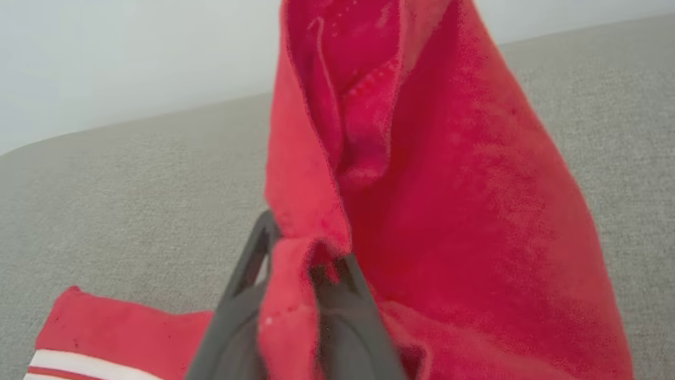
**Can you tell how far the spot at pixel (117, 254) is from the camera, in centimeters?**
32 centimeters.

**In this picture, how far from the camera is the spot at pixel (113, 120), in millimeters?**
757 millimeters.

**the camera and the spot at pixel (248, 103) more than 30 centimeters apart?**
Yep.

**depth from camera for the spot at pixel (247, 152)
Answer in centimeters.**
37 centimeters.

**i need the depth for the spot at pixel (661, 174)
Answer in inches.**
9 inches.

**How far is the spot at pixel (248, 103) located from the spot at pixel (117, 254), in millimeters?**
198 millimeters.

